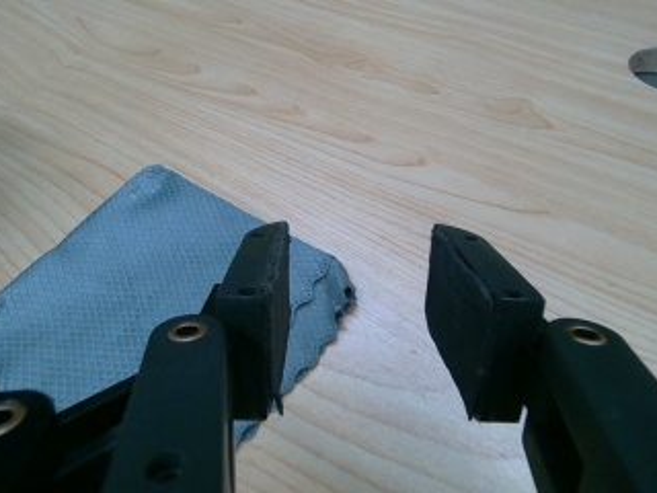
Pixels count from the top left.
Prompt: Is it more than 20 cm from the camera to pixel (216, 66)? (Y/N)
Response: Y

Prompt: What distance is pixel (545, 111) from the camera at? Tell me briefly.
Response: Roughly 25.5 cm.

Prompt: Give the 3D distance separating pixel (545, 111) and pixel (426, 167). Tell me briefly.
Response: Around 8.4 cm.

Prompt: Does pixel (586, 229) lie beyond 9 cm of the camera? (Y/N)
Response: Y

Prompt: Of pixel (426, 167) and pixel (284, 317), which is a longer way from the camera? Tell me briefly.
Response: Pixel (426, 167), I'd say.

Prompt: What's the camera's distance to pixel (364, 216)? Tell me briefly.
Response: 21.6 cm.

Prompt: From where this photo was taken, how far away is pixel (543, 434)? Tell me briefly.
Response: It's about 6.8 cm away.

